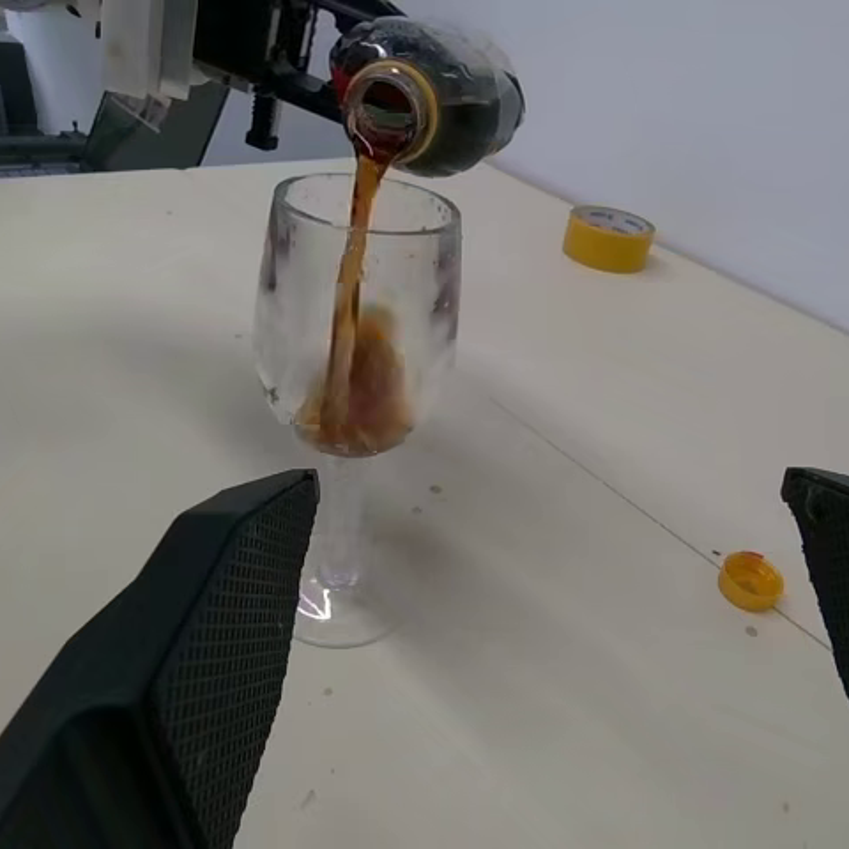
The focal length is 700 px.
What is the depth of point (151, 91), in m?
0.252
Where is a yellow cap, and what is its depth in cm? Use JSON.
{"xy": [750, 582], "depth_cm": 34.8}
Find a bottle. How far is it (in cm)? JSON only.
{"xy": [432, 101], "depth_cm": 21.1}
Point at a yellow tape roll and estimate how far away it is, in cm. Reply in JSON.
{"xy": [609, 239], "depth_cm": 67.4}
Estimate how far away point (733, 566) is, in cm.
35.4
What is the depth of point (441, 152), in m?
0.226
